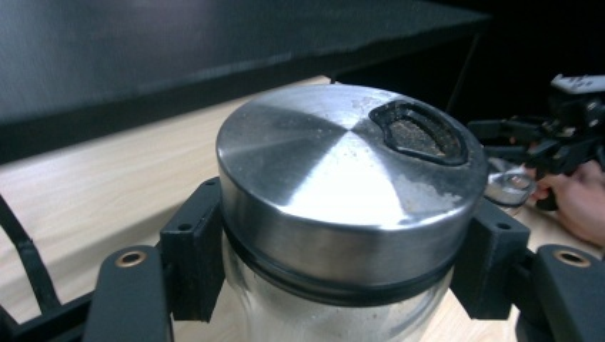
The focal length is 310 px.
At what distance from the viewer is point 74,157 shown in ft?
1.430

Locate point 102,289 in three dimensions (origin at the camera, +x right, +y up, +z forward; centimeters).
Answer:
(-3.8, -2.3, 5.9)

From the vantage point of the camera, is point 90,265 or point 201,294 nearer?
point 201,294

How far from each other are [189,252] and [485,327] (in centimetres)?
33.2

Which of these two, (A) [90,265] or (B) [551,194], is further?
(B) [551,194]

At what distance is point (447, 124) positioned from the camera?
85 millimetres

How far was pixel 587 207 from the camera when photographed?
37.3 cm

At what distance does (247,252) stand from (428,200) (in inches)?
1.62

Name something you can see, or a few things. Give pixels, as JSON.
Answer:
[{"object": "clear glass shaker jar", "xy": [336, 299]}]

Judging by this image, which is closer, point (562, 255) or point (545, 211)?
point (562, 255)

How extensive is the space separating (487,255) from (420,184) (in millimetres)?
28

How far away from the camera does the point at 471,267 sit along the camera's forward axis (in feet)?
0.265

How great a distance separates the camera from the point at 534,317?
6.6 centimetres

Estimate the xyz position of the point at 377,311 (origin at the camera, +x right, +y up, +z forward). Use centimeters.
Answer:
(1.7, -3.1, 6.9)

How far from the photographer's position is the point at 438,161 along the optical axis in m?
0.073

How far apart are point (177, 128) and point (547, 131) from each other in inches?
20.98

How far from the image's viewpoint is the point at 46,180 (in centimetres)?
39.3

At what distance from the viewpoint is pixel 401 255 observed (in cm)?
6.2
